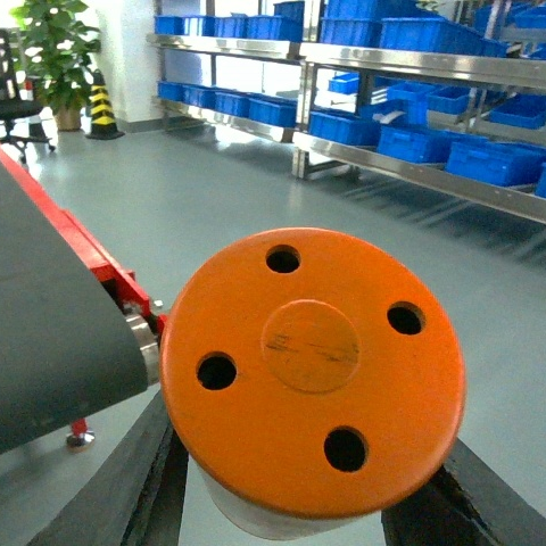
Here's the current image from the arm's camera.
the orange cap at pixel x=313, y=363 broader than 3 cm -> yes
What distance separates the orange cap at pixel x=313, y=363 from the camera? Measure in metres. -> 0.065 m
